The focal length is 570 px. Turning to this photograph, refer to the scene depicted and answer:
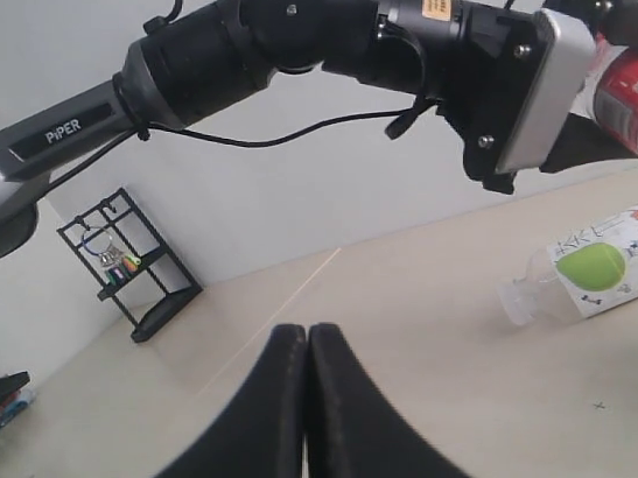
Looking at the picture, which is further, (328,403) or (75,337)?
(75,337)

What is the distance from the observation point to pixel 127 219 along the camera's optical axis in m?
1.727

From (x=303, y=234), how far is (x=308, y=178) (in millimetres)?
168

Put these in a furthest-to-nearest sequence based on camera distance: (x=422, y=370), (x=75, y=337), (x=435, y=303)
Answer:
(x=75, y=337)
(x=435, y=303)
(x=422, y=370)

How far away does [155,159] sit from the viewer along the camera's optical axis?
1427 millimetres

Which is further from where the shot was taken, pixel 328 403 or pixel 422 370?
pixel 422 370

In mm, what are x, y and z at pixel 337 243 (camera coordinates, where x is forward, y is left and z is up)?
(1189, -38, -8)

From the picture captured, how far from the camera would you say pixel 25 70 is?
1.452 metres

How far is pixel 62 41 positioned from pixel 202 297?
74.1 cm

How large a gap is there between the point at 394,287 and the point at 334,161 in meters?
0.299

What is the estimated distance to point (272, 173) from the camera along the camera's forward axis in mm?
1180

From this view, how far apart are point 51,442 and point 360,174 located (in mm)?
904

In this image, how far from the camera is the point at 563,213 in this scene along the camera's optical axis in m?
0.733

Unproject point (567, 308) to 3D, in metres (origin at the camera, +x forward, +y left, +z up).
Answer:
(0.537, -0.225, -0.062)

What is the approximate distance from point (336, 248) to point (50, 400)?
1029mm

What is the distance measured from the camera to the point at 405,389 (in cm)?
61.1

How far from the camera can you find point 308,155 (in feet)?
3.538

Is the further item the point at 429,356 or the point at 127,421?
the point at 127,421

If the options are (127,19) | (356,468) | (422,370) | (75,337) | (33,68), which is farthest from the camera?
(75,337)

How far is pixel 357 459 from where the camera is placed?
0.237 feet

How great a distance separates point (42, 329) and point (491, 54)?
6.558ft

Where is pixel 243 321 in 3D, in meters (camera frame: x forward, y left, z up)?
(1.174, 0.154, -0.166)

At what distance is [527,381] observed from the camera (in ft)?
1.675
